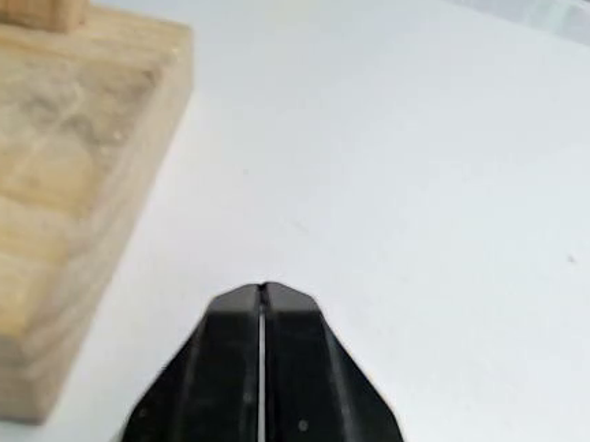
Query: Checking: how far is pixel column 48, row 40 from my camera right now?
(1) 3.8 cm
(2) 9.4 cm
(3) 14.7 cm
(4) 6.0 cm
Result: 3
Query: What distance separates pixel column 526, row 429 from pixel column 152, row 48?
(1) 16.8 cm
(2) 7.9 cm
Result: 1
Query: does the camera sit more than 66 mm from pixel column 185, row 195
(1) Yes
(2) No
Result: 1
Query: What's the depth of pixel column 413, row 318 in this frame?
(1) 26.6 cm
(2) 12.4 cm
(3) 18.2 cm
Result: 2
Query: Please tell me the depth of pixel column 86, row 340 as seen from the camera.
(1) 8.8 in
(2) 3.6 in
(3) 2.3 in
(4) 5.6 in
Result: 2
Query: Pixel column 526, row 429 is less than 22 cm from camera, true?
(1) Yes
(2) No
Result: 1
